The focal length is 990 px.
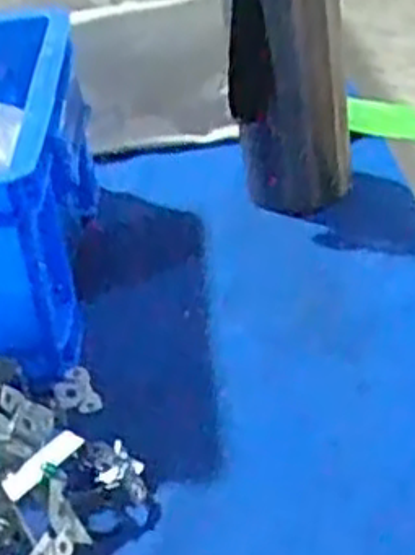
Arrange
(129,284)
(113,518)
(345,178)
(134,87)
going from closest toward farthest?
(113,518)
(129,284)
(345,178)
(134,87)

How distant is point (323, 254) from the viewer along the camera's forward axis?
2.070 ft

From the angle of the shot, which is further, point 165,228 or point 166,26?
point 166,26

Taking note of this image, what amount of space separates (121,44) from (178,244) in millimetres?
211

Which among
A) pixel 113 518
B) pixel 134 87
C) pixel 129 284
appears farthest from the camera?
pixel 134 87

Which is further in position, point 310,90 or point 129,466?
point 310,90

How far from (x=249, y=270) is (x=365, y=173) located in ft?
0.526

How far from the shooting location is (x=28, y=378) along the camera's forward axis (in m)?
0.523

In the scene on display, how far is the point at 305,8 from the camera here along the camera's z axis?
63.1cm

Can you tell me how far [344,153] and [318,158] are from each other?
2.5cm

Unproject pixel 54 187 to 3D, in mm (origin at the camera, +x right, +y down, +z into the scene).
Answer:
(-81, -47, 541)

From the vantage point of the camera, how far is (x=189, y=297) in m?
0.606

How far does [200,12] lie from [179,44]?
3.4cm

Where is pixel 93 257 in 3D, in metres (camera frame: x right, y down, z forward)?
(-0.069, -0.011, 0.613)

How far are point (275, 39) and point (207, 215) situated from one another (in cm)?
12.4

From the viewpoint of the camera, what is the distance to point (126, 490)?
45.4 centimetres

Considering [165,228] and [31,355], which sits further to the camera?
[165,228]

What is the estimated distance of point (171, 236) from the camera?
0.653m

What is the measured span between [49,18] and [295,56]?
162 millimetres

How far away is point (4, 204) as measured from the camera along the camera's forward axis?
1.589ft

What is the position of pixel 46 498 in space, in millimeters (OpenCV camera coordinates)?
(-69, 95, 423)

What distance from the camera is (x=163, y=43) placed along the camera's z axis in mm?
784

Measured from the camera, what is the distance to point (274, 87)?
66.6 cm
